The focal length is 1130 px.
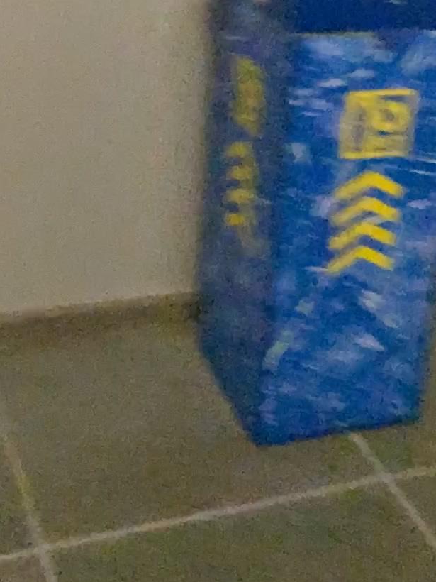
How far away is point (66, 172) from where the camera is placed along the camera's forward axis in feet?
8.07

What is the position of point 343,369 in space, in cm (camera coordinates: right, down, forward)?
(25, 16, 229)

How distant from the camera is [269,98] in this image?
6.40 ft

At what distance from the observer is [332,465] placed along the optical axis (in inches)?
88.6

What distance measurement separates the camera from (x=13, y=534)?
2019mm

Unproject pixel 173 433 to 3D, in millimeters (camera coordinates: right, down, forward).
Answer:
(-90, 285, 2305)

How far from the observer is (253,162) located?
2031 millimetres

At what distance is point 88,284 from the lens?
103 inches

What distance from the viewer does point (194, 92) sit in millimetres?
2437

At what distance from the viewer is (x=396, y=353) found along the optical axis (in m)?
2.32

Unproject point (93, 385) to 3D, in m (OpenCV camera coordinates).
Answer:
(-0.26, 0.20, 2.44)

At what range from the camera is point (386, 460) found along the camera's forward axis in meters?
2.28
